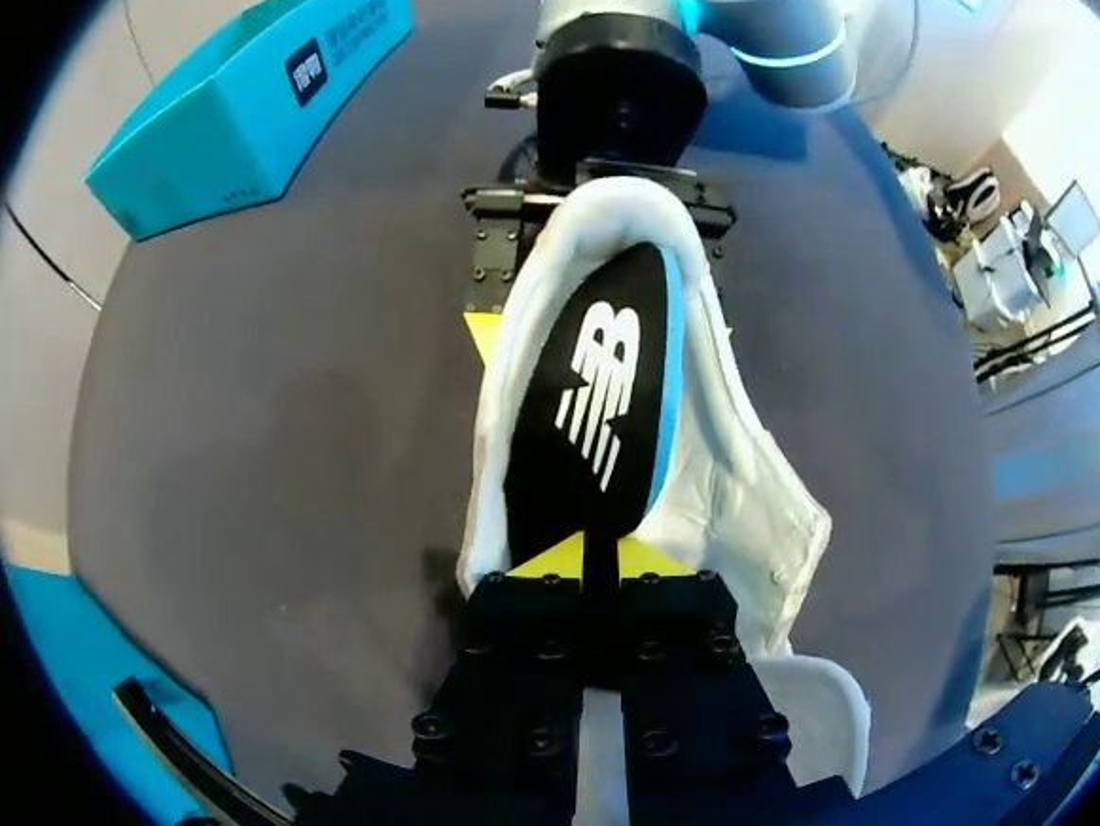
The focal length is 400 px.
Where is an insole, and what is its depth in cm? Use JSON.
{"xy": [591, 446], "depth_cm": 11.0}
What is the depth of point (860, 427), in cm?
22.6
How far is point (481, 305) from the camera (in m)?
0.161
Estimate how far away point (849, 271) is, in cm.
27.1
